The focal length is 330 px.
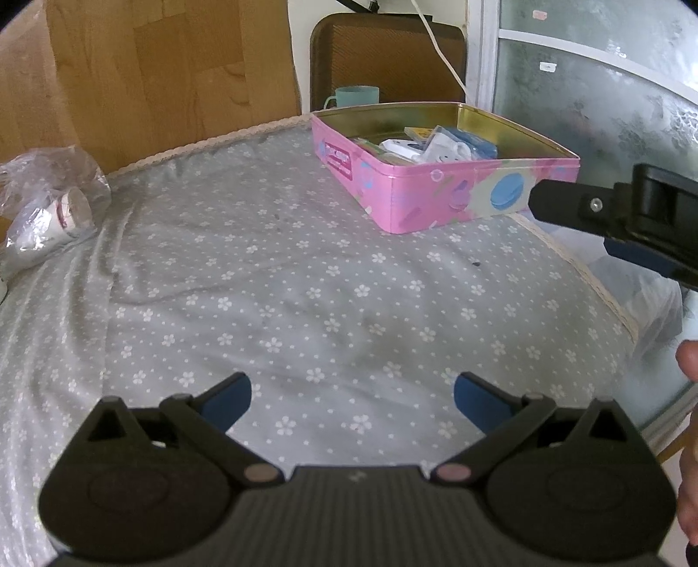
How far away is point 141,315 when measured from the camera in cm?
24.1

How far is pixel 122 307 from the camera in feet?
0.817

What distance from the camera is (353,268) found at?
0.277 m

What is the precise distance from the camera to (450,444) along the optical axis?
0.169 meters

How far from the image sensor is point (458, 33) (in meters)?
0.508

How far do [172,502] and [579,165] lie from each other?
0.487 m

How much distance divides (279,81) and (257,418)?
0.549 meters

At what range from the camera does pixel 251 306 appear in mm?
247

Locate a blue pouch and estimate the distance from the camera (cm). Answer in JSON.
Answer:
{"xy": [477, 145], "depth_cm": 41.2}

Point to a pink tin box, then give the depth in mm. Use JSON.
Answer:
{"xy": [440, 191], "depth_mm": 291}

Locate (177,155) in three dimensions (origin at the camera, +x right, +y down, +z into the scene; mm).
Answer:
(-318, -255, 471)

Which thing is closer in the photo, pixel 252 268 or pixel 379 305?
pixel 379 305

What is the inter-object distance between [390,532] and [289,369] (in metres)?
0.172

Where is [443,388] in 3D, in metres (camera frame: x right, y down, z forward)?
(0.055, 0.057, 0.196)

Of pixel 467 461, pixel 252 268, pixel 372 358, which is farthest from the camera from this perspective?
pixel 252 268

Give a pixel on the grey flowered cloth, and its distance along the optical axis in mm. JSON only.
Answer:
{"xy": [283, 283], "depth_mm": 266}

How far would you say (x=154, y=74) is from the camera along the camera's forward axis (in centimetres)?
35.3

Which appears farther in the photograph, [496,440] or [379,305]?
[379,305]

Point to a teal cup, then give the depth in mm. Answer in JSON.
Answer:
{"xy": [355, 96], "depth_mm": 494}

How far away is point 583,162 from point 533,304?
43.3 centimetres

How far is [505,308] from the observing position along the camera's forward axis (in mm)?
243
